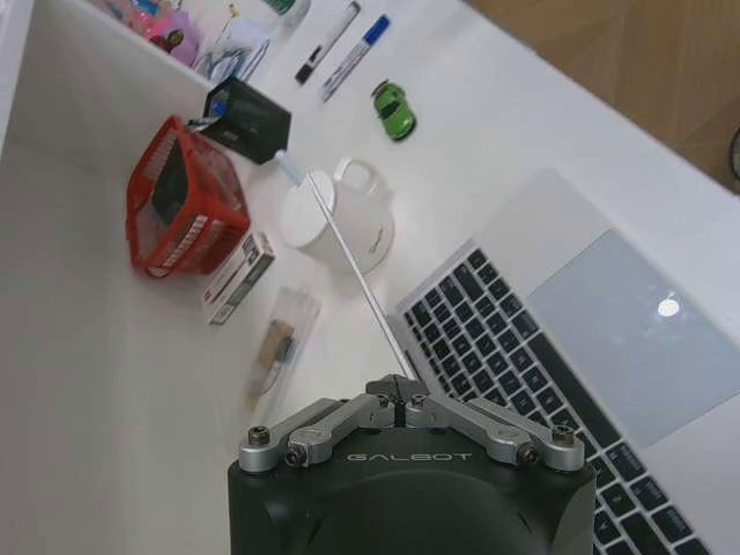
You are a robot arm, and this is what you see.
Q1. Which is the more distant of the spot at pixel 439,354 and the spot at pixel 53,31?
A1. spot at pixel 53,31

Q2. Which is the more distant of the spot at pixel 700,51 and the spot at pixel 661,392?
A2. spot at pixel 700,51

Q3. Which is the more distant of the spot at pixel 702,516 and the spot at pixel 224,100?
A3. spot at pixel 224,100

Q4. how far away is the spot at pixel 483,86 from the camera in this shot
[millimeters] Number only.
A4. 474

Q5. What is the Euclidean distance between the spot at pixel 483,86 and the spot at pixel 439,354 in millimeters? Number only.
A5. 282

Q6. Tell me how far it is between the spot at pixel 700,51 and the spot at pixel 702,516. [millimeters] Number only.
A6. 1230

